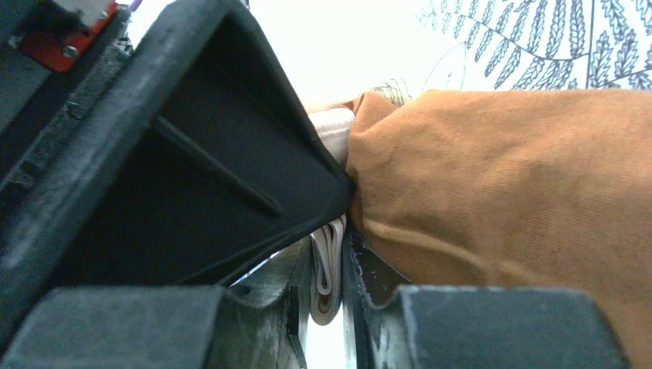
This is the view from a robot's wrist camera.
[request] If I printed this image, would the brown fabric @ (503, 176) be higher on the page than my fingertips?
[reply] Yes.
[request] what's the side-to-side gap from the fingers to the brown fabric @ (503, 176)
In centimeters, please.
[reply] 4.5 centimeters to the right.
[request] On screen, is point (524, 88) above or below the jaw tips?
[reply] Above.
